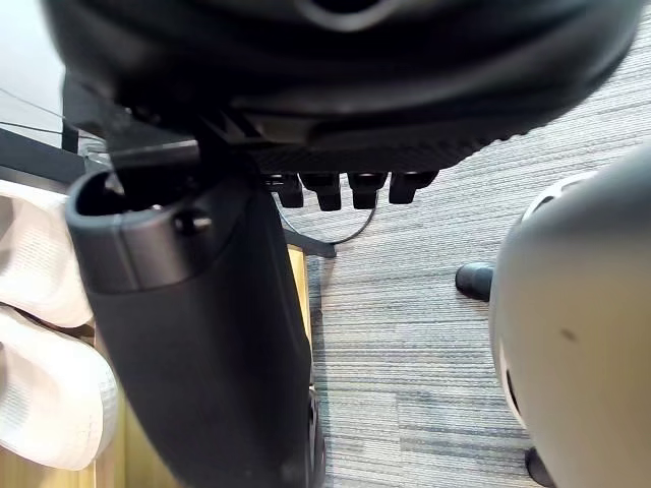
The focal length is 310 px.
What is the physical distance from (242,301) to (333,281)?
0.583 metres

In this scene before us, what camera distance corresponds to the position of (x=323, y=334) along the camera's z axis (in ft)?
2.054

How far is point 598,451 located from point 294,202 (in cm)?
17.7

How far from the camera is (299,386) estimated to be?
0.072 m

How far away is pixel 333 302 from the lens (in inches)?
24.75

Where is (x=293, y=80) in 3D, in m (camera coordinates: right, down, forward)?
(-0.006, -0.025, 0.045)

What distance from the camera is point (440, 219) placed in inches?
22.34

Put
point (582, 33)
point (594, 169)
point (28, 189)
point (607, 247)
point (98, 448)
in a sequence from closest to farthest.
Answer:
point (582, 33) < point (607, 247) < point (98, 448) < point (28, 189) < point (594, 169)

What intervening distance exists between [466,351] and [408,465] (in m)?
0.227

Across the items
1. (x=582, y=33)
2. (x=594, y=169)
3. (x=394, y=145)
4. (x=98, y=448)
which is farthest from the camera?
(x=594, y=169)

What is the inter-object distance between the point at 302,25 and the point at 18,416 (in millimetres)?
303

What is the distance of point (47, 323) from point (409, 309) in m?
0.501

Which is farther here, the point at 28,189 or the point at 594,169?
the point at 594,169

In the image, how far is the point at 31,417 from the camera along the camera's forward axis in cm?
19.6

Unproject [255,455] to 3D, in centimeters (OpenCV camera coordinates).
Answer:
(-1.6, 4.2, 6.2)

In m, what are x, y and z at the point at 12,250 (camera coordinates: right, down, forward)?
(-0.242, 0.001, 0.226)

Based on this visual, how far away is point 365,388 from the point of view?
0.582 metres

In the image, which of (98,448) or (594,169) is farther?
(594,169)

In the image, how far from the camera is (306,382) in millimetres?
77

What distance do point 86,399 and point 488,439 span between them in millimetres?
558

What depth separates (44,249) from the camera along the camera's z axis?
21.2 cm

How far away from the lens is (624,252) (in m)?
0.129
